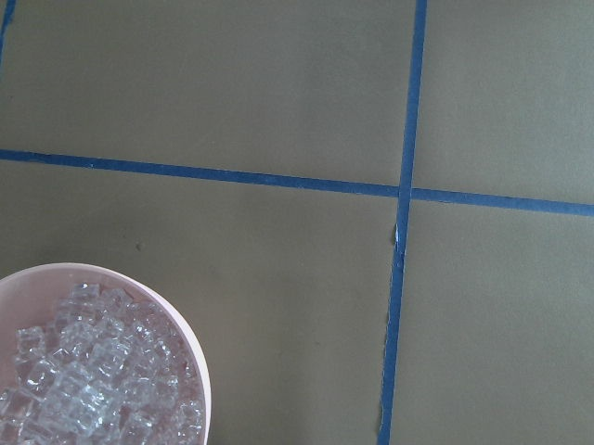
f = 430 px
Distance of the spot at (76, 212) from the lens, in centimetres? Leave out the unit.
40.0
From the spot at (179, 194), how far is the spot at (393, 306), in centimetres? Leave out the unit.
21.8
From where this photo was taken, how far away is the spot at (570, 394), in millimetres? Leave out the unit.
359
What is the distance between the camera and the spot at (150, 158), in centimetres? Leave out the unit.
40.2
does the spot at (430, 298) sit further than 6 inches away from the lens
Yes.
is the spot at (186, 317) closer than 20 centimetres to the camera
No.
